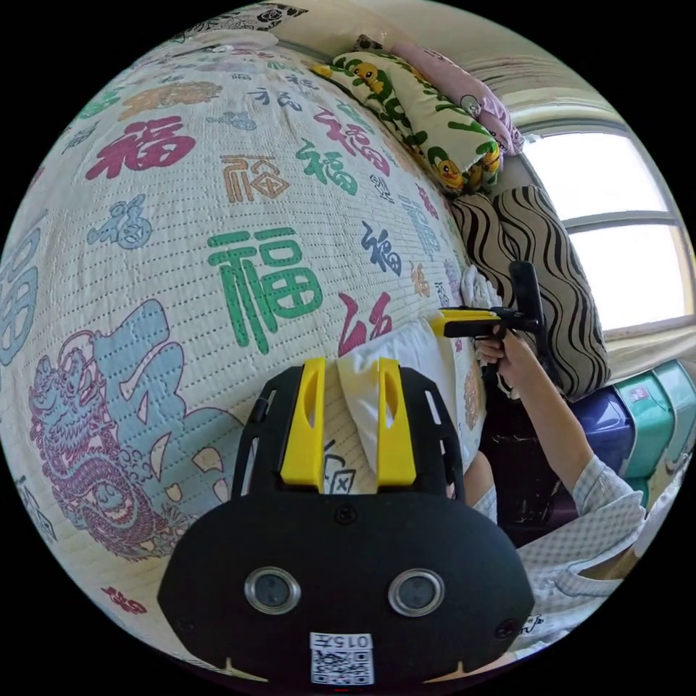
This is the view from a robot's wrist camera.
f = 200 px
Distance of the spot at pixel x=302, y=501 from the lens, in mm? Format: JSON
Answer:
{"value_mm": 48}
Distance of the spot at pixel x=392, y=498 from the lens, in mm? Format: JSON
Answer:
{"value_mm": 49}
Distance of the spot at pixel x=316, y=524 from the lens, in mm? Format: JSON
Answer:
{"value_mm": 43}
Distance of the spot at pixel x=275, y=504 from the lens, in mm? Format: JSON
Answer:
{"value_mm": 47}
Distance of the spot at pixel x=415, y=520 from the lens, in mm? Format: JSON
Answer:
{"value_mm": 43}
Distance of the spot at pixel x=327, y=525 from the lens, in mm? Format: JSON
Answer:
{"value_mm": 43}
